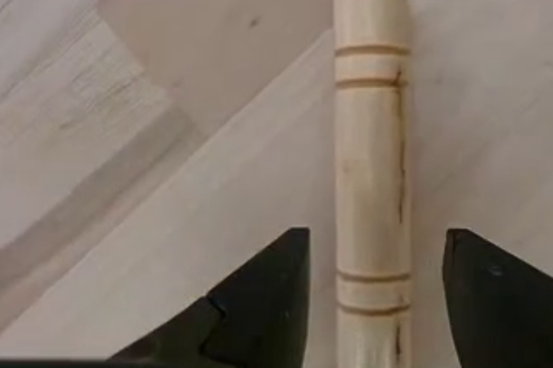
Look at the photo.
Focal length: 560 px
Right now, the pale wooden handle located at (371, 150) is 23 millimetres from the gripper tips.
